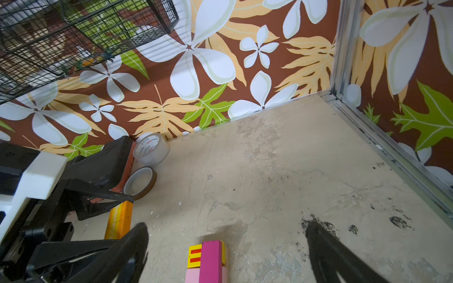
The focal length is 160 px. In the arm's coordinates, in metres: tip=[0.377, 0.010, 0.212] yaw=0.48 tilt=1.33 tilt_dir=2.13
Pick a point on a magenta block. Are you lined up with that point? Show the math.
Magenta block: at (211, 248)
Where the gripper would land if lowered straight down: below the image
Offset right in the image ≈ -0.071 m
Offset up in the image ≈ 0.043 m
Image right, in the arm's axes = (cos(yaw), sin(yaw)) = (cos(0.48), sin(0.48)) = (0.887, 0.462)
Image up, in the arm's axes = (-sin(yaw), cos(yaw)) = (-0.462, 0.887)
Move = offset right · image right + offset up · image up = -0.071 · (0.887, 0.462) + 0.043 · (-0.462, 0.887) = (-0.083, 0.005) m
Goal = tip + move = (0.377, 0.010) + (-0.083, 0.005) = (0.294, 0.015) m
Length of the move = √((-0.083)² + 0.005²) = 0.083 m
Lined up (within 0.02 m)? 0.083 ≥ 0.02, so no
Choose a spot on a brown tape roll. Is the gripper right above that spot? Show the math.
Brown tape roll: at (140, 182)
Where the gripper would land if lowered straight down: below the image
Offset right in the image ≈ -0.307 m
Offset up in the image ≈ 0.226 m
Image right, in the arm's axes = (cos(yaw), sin(yaw)) = (cos(0.48), sin(0.48)) = (0.887, 0.462)
Image up, in the arm's axes = (-sin(yaw), cos(yaw)) = (-0.462, 0.887)
Move = offset right · image right + offset up · image up = -0.307 · (0.887, 0.462) + 0.226 · (-0.462, 0.887) = (-0.377, 0.059) m
Goal = tip + move = (0.377, 0.010) + (-0.377, 0.059) = (0.000, 0.069) m
Length of the move = √((-0.377)² + 0.059²) = 0.382 m
Lined up (within 0.02 m)? 0.382 ≥ 0.02, so no
